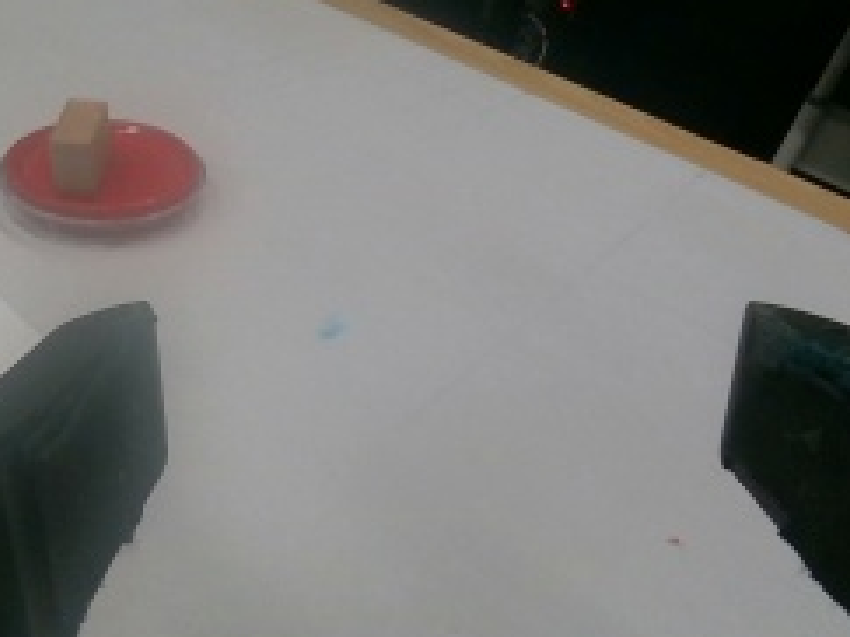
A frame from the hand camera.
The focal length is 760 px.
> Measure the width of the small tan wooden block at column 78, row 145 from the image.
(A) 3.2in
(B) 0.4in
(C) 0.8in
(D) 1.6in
(C) 0.8in
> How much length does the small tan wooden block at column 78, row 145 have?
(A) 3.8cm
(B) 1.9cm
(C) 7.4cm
(A) 3.8cm
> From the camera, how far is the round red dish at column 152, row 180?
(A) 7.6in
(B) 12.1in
(B) 12.1in
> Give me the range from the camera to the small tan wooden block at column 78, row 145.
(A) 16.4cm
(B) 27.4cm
(B) 27.4cm
